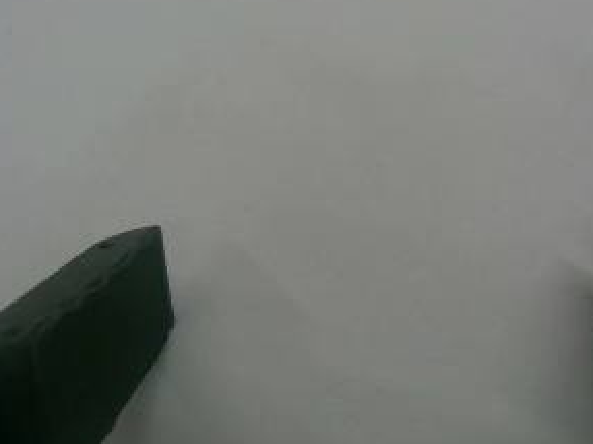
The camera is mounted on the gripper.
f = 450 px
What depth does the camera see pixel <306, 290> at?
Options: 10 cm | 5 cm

10 cm

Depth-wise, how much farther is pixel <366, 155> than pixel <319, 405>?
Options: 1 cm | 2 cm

2 cm

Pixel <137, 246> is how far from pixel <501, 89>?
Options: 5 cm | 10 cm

10 cm

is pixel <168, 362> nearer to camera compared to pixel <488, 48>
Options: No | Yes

Yes

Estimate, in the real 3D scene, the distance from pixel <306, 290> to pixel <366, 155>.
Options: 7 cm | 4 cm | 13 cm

4 cm

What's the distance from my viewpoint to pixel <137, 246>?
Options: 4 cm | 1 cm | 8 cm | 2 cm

8 cm

